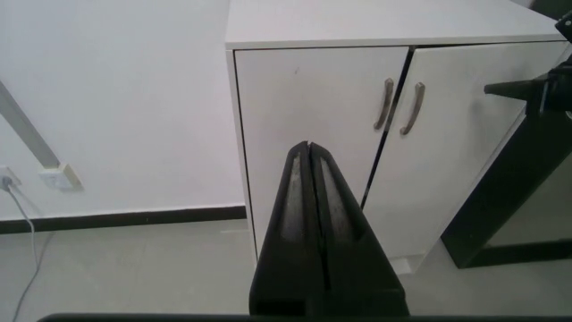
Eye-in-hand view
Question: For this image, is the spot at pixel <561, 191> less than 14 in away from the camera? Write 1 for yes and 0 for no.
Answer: 0

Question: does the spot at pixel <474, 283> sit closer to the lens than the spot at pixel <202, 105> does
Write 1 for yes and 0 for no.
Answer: 0

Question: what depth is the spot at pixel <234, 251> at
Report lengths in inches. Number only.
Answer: 44.6

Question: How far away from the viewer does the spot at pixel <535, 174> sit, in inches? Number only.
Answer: 29.9

